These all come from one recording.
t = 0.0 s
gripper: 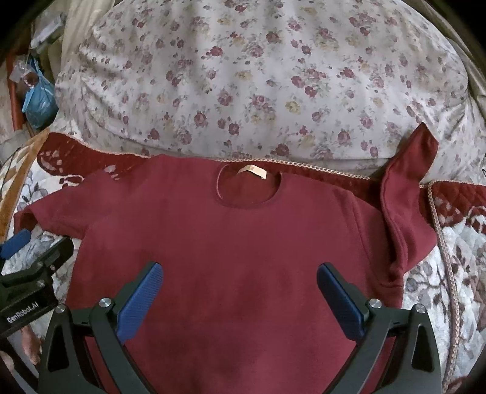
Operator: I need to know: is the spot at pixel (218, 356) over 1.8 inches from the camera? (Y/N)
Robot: Y
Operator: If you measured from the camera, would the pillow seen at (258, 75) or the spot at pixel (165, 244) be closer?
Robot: The spot at pixel (165, 244) is closer to the camera.
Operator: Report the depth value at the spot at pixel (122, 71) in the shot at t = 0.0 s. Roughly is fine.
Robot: Close to 12 inches.
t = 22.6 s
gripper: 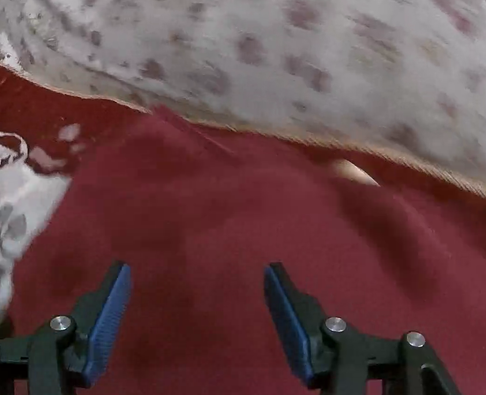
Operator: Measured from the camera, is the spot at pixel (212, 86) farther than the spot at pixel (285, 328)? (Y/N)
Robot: Y
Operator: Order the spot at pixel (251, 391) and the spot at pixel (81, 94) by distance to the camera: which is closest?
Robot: The closer one is the spot at pixel (251, 391).
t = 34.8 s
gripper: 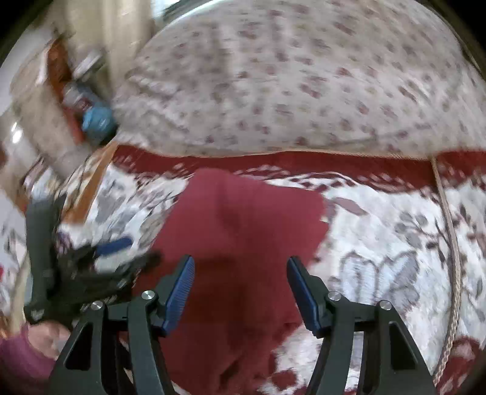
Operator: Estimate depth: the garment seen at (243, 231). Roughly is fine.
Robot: It's 7 inches away.
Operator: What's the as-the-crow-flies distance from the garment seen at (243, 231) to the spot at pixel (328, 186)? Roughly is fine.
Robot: 8 inches
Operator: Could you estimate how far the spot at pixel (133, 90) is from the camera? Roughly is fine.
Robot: About 24 inches from the camera.
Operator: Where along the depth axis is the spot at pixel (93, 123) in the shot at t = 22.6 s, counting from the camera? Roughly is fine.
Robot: Looks like 12 inches.
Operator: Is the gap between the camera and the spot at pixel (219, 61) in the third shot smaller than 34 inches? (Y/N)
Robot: Y
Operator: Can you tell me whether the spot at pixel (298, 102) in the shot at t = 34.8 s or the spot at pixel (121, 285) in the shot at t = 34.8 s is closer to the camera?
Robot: The spot at pixel (121, 285) in the shot at t = 34.8 s is nearer the lens.
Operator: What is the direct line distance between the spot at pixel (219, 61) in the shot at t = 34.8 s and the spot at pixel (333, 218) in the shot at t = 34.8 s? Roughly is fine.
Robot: approx 20 inches
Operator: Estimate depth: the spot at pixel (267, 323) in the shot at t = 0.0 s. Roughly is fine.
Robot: 5 inches, roughly.
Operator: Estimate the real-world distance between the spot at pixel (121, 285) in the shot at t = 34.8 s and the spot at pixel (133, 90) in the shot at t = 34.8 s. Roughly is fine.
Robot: I get 34 inches.
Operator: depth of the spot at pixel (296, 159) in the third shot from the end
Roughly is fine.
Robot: Depth: 12 inches.
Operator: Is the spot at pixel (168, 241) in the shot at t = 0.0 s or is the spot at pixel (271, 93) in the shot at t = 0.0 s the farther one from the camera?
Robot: The spot at pixel (271, 93) in the shot at t = 0.0 s.
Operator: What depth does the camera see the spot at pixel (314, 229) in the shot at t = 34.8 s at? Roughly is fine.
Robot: The depth is 7 inches.
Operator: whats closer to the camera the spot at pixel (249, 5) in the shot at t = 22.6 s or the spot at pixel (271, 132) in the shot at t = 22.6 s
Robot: Should be the spot at pixel (249, 5) in the shot at t = 22.6 s.
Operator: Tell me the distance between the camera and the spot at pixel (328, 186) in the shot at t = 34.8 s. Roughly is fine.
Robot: Estimated at 12 inches.
